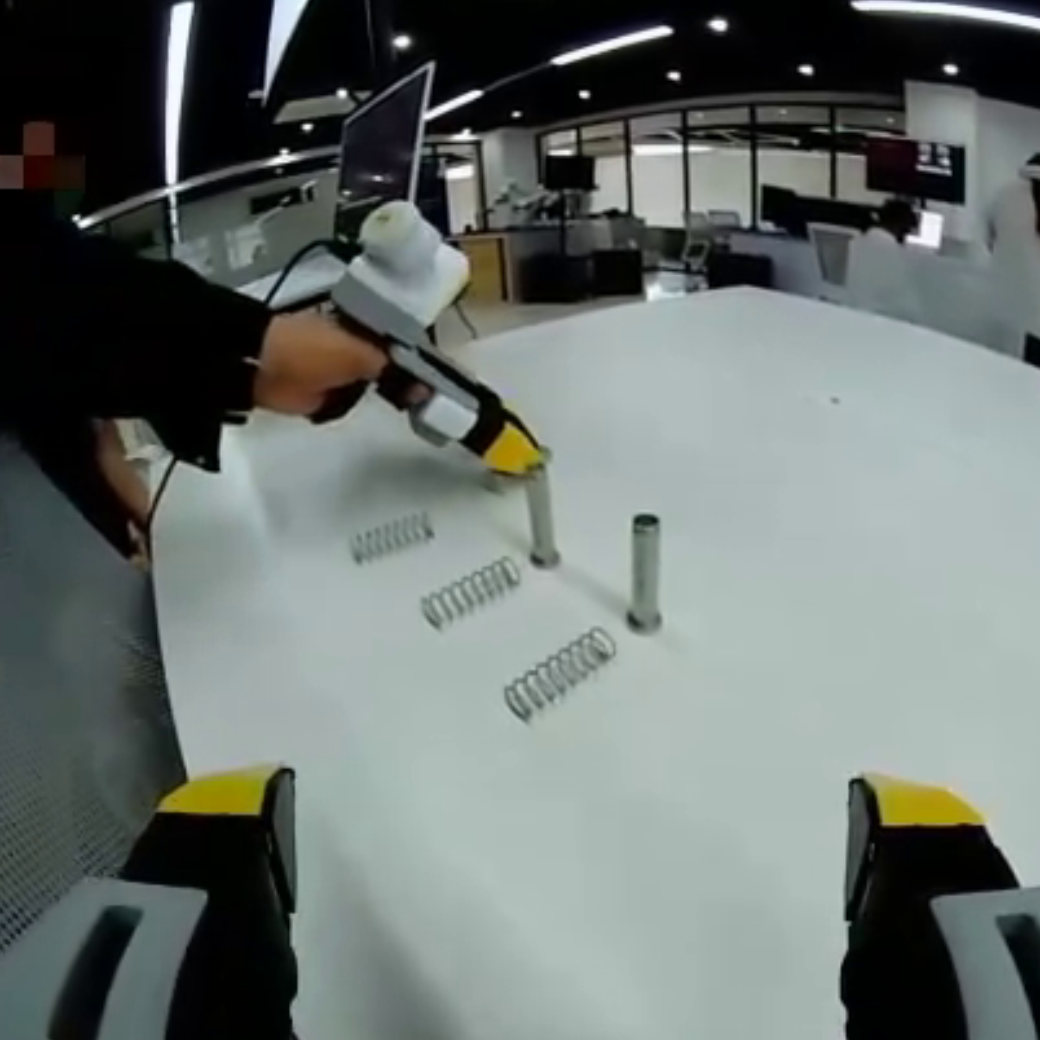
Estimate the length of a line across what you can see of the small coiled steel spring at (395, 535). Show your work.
Actual span ≈ 5.4 cm
Opposite edges: (353, 550), (431, 523)
Span in pixels = √((431 - 353)² + (550 - 523)²) = 83 px
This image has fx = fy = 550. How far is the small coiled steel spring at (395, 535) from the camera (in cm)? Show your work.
Distance from the camera = focal length · actual span / span in pixels = 550 · 5.4 / 83 = 35.8 cm
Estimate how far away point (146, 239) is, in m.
3.825
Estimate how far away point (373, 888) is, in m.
0.155
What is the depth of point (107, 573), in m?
0.279
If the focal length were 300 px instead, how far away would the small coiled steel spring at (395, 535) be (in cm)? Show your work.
Distance from the camera = focal length · actual span / span in pixels = 300 · 5.4 / 83 = 19.5 cm
